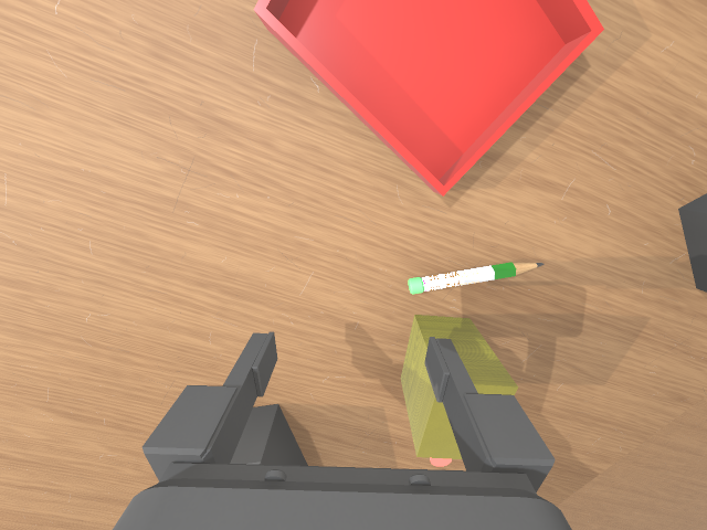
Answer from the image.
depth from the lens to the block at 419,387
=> 0.160 metres
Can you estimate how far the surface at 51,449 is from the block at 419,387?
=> 0.378 metres
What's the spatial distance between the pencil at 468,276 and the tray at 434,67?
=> 0.115 metres
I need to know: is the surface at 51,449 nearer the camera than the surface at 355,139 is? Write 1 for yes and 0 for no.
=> 0
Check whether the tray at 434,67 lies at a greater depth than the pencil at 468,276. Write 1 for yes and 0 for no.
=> 0
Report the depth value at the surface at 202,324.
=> 0.187 metres
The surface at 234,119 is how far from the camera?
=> 0.132 metres
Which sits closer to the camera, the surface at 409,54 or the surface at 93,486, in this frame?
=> The surface at 409,54
